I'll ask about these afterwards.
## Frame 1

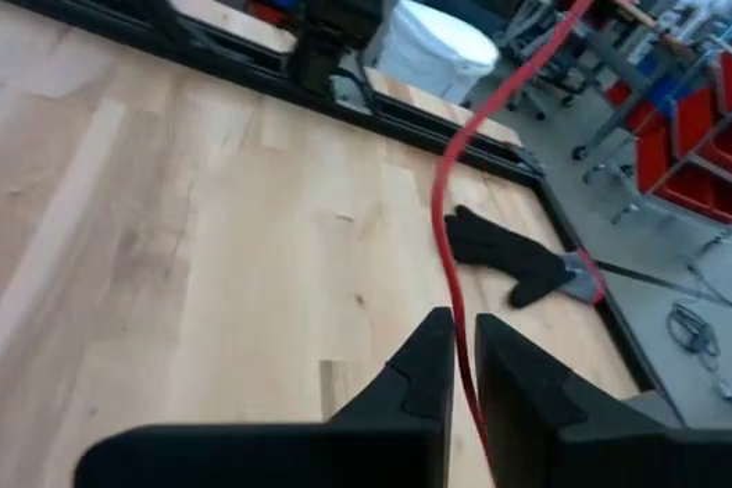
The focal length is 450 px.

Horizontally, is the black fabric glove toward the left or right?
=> right
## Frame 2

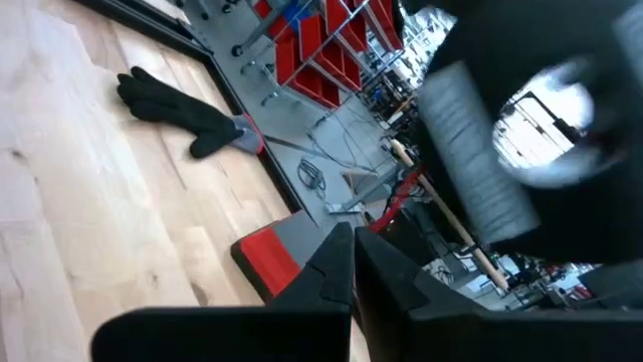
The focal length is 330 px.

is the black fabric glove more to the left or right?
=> left
